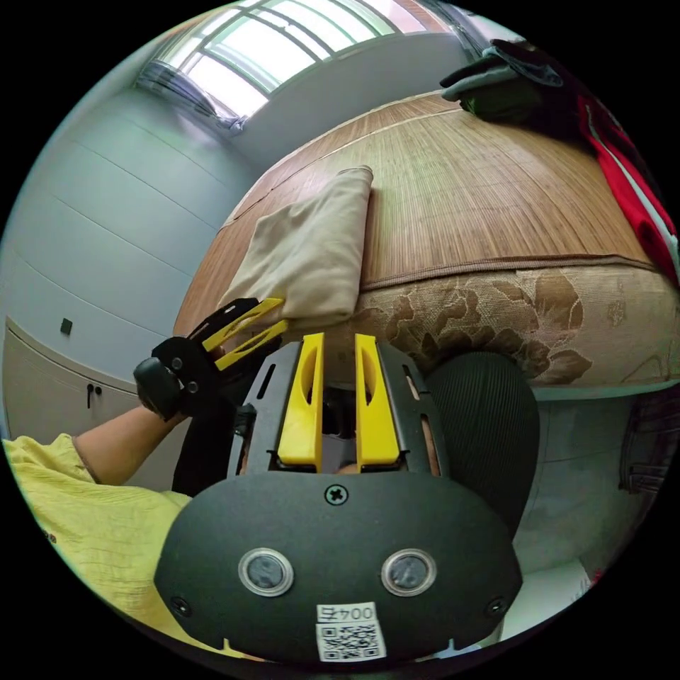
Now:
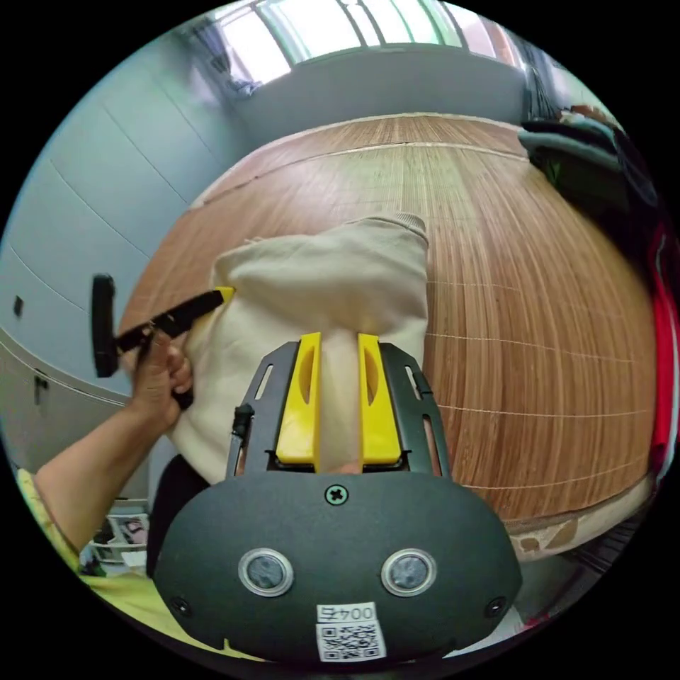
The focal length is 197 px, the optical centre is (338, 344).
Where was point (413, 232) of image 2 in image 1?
[357, 175]
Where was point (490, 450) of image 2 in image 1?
[422, 241]
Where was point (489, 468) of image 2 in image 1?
[425, 248]
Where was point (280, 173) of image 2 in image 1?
[289, 182]
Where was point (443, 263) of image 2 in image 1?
[386, 187]
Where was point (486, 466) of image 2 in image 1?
[422, 248]
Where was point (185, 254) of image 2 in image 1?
[230, 250]
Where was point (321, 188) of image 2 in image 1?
[317, 181]
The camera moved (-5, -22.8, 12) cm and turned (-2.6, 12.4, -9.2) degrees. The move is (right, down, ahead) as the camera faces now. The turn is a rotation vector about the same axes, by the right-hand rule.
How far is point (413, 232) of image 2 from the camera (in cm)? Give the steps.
Match in image 1: (357, 175)
Lens distortion: too large to triangulate
Depth by eye ≈ 17.7 cm
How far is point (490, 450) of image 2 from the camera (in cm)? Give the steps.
Match in image 1: (422, 241)
Lens distortion: too large to triangulate
Depth by eye ≈ 12.8 cm
